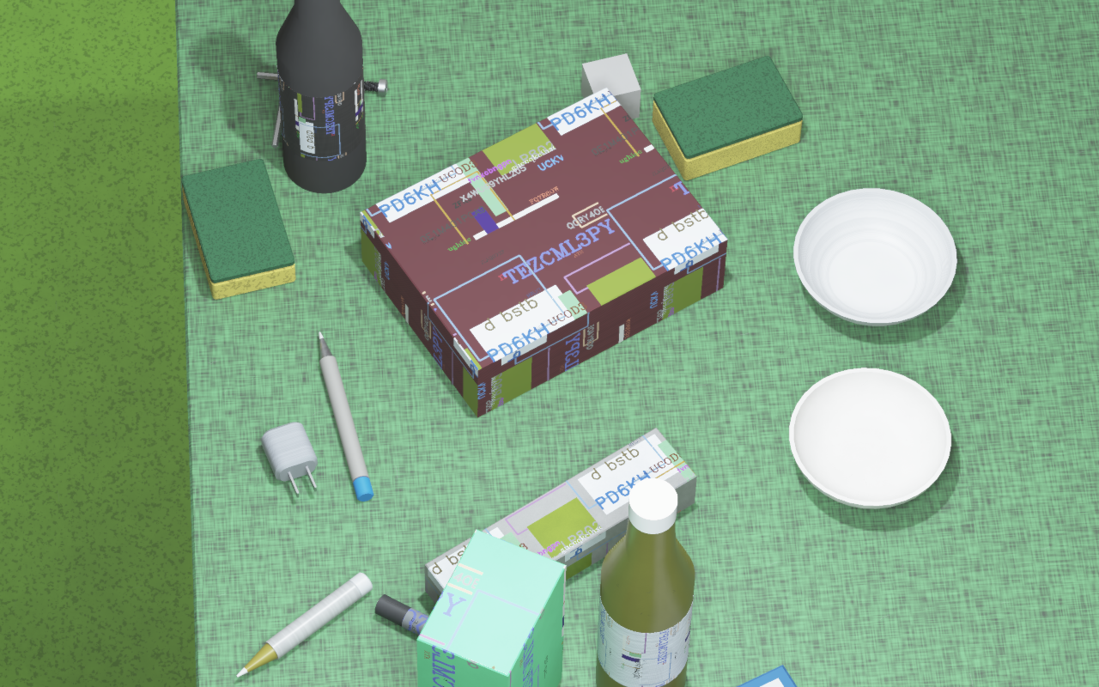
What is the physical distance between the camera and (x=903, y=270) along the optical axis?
2911 mm

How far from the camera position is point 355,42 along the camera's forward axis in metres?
2.835

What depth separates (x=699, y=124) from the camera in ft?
9.653

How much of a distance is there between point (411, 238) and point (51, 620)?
966 millimetres

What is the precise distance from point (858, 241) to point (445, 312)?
1.030 ft

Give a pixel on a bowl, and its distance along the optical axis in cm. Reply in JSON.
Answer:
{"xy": [875, 257], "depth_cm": 291.7}

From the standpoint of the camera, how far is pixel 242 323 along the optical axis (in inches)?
113.50

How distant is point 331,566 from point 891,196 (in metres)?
0.485

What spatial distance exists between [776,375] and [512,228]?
211 mm

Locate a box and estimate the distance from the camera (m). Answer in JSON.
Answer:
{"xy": [496, 620], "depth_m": 2.584}

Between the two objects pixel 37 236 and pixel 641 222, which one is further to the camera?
pixel 37 236

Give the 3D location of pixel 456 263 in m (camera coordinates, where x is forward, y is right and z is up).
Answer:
(2.838, -0.064, 0.055)

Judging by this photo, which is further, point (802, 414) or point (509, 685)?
point (802, 414)

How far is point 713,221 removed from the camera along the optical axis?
112.66 inches

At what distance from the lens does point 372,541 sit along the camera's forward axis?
2788mm

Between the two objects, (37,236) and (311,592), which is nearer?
(311,592)

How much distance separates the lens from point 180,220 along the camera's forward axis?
12.897 feet

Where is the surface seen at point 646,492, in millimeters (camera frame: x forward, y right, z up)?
(2543, 60, -92)

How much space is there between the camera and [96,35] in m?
4.050
